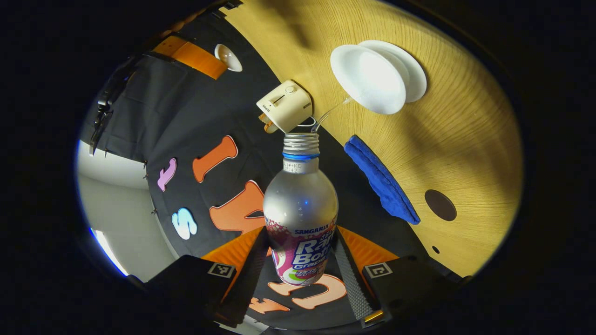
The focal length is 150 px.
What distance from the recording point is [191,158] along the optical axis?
0.612 m

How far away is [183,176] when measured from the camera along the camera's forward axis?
628mm

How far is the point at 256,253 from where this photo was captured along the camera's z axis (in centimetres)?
9.7

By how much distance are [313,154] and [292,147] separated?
0.050ft

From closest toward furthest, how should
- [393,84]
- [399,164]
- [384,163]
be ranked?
1. [393,84]
2. [399,164]
3. [384,163]

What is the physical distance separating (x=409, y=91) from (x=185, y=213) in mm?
960

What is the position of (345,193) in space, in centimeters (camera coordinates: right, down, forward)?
(16.9, 9.6, 50.8)

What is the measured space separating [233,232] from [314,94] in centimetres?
64.6

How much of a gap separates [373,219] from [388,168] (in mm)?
249

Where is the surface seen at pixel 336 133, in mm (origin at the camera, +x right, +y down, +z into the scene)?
(137, -146, 506)

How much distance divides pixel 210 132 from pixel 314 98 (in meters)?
0.499

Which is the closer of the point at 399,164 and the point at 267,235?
the point at 267,235

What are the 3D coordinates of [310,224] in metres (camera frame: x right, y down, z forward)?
(0.008, 0.043, 0.094)

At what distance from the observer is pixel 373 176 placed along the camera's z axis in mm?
356

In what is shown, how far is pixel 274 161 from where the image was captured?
0.614m

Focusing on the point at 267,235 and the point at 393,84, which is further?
the point at 267,235

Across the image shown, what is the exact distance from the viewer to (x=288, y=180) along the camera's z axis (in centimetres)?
10.2

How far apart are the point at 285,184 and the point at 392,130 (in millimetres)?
197

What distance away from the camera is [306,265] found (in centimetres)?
10.7

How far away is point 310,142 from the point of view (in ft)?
0.316

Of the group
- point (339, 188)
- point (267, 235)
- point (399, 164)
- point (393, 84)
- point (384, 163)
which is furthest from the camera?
point (339, 188)

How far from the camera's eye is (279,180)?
10.5 cm

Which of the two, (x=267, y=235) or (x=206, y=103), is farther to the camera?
(x=206, y=103)
